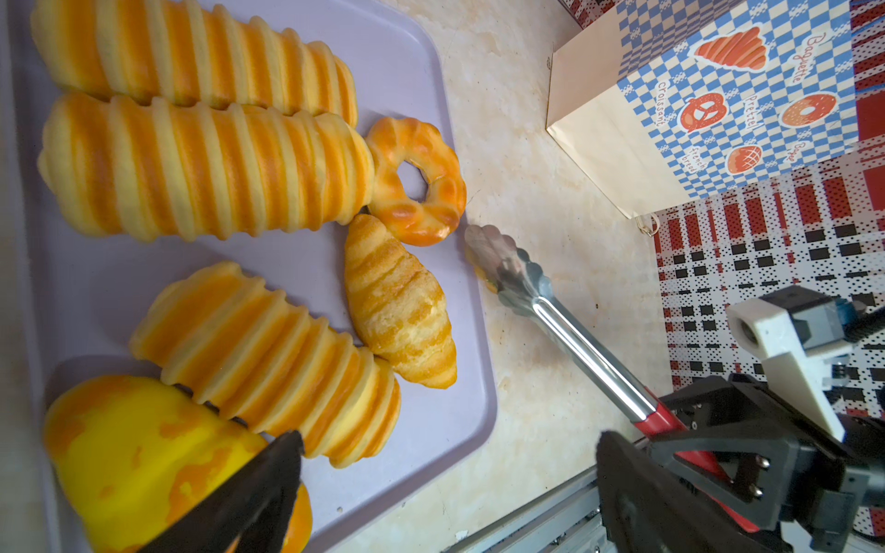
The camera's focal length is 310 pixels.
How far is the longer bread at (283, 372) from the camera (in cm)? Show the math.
Real span ≈ 14.1 cm
Edges: (158, 297), (388, 436)
Apparent span = √((388 − 158)² + (436 − 297)²) = 269 px
Depth = focal length × real span / apparent span = 310 × 14.1 / 269 = 16.2 cm
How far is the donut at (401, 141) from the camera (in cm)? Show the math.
Real span ≈ 10.0 cm
Edges: (414, 118), (419, 246)
Apparent span = √((419 − 414)² + (246 − 118)²) = 128 px
Depth = focal length × real span / apparent span = 310 × 10.0 / 128 = 24.2 cm
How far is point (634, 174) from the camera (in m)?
0.492
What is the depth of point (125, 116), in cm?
13.0
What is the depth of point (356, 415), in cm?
18.2
